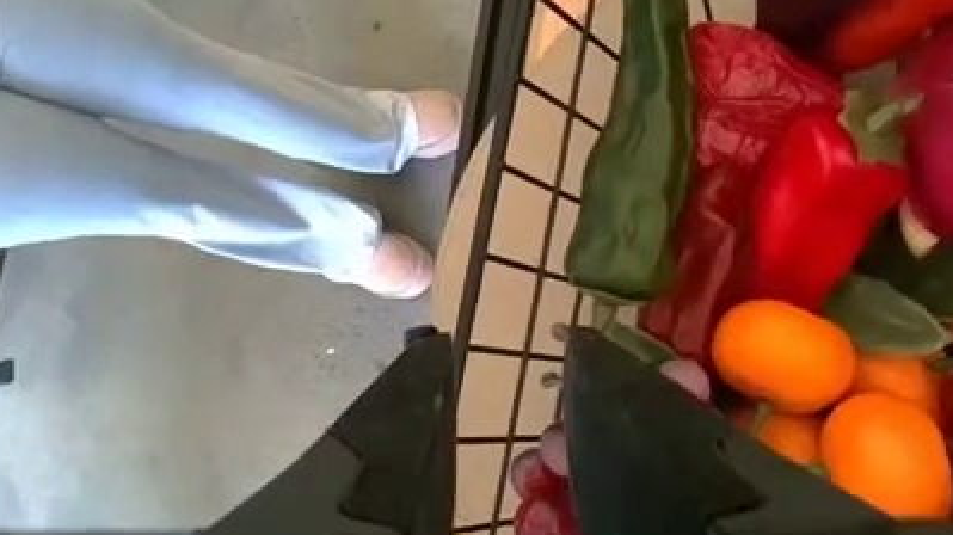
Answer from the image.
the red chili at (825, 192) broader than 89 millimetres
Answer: No
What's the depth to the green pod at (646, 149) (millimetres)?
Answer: The green pod at (646, 149) sits about 256 millimetres away.
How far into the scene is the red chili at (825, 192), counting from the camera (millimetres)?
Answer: It's roughly 235 millimetres from the lens.
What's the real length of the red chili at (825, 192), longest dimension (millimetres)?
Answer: I make the red chili at (825, 192) about 59 millimetres.
